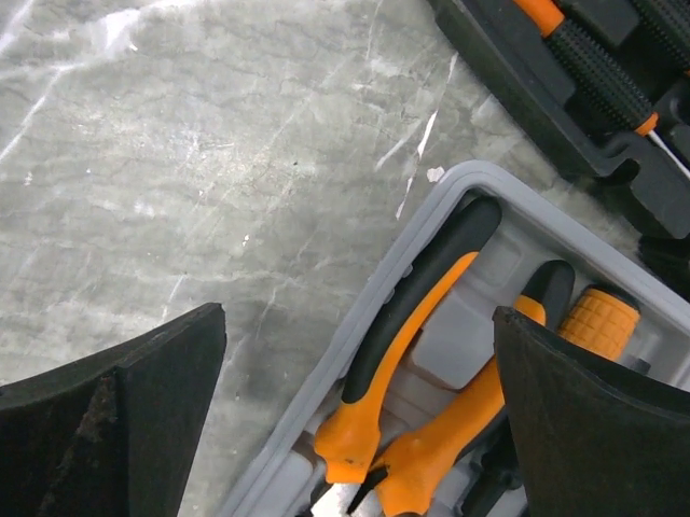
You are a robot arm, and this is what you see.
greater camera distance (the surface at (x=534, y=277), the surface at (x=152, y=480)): the surface at (x=534, y=277)
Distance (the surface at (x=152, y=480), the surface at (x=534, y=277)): 13.3 cm
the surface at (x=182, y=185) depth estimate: 16.9 cm
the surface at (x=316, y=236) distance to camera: 17.2 cm
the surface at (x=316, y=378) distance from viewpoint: 15.3 cm
